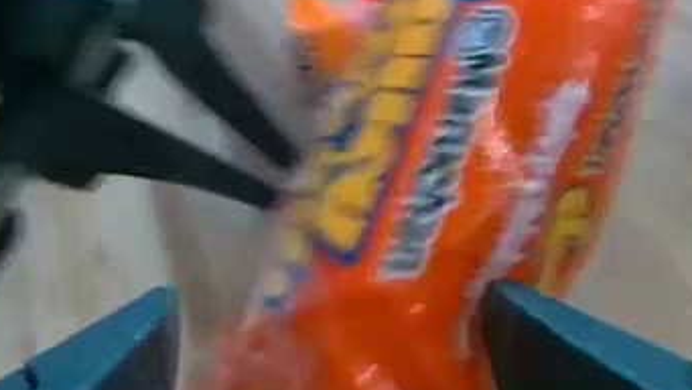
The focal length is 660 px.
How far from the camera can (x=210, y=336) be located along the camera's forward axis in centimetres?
21.9

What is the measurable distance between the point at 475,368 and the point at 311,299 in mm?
33

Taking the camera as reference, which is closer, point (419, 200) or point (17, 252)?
point (419, 200)

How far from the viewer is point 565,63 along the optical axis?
121 mm

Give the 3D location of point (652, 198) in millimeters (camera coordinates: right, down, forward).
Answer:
(66, 1, 151)

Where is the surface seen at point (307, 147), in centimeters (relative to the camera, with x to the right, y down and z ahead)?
(-1.3, -1.6, 22.1)

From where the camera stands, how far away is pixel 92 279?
10.84 inches

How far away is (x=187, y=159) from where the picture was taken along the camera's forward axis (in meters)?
0.20

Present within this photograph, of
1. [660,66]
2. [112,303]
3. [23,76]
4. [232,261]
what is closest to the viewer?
[660,66]

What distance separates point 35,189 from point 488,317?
11.71 inches

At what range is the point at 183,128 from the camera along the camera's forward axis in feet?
0.88

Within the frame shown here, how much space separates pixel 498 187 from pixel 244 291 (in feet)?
0.39

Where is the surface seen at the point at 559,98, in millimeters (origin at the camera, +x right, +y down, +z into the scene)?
(37, -17, 120)

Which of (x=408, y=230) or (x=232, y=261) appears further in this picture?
(x=232, y=261)

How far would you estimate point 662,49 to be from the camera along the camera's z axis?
6.31 inches

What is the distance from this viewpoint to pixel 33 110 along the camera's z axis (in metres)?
0.18

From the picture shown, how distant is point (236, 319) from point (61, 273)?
0.12m

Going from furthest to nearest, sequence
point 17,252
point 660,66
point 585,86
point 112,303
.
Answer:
point 17,252 → point 112,303 → point 660,66 → point 585,86

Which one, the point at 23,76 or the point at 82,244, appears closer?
the point at 23,76

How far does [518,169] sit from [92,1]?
132mm

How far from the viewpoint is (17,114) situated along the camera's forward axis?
7.21 inches

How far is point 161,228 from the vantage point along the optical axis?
256mm
